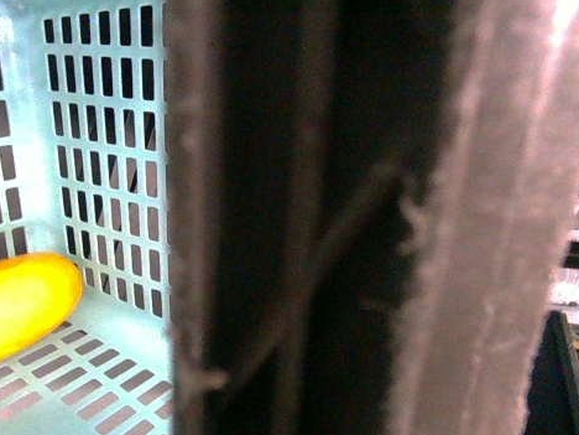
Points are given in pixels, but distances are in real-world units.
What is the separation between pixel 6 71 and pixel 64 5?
2.44 inches

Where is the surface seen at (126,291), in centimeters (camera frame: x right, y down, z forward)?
(-10.8, 4.9, 31.7)

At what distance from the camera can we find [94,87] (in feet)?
0.914

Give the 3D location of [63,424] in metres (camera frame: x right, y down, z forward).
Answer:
(-0.117, 0.107, 0.240)

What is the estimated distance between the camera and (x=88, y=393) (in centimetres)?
26.4

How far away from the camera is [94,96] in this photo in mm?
273

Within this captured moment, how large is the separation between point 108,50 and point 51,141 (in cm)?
7.4

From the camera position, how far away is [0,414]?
9.31 inches

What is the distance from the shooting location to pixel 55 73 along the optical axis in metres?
0.295

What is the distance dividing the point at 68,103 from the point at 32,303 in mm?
122

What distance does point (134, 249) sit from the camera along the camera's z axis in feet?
1.010

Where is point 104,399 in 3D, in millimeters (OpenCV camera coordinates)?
(-103, 101, 261)

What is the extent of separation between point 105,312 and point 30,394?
0.074m

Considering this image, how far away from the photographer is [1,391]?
0.831 ft

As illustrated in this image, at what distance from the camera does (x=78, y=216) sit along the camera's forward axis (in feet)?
1.053

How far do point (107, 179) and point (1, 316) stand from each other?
0.330ft

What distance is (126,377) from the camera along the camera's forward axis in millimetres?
279

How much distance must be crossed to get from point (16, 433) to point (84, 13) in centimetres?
22.9
